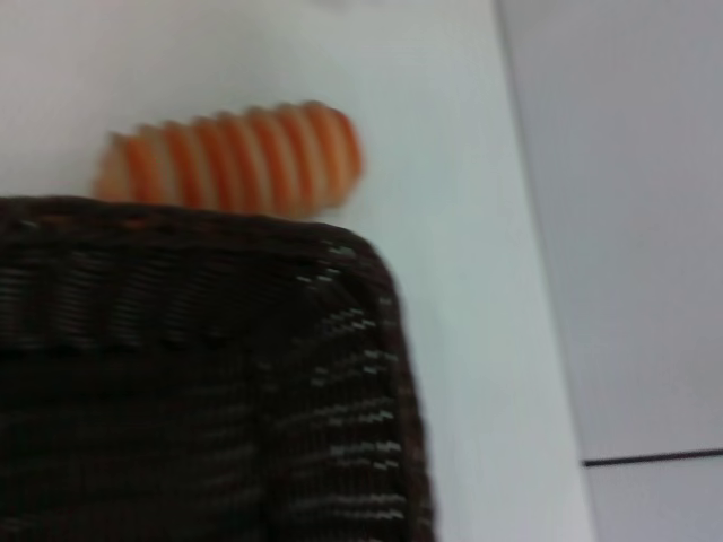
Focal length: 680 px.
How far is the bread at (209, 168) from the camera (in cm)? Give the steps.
Physical span: about 14.7 cm
Edges: (95, 180), (361, 154)
Span in pixels = sqrt((361 - 95)^2 + (180 - 154)^2) = 267 px
Depth = focal length * physical span / span in pixels = 680 * 14.7 / 267 = 37.4 cm
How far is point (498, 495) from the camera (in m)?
0.420
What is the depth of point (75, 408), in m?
0.301
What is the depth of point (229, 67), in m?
0.402
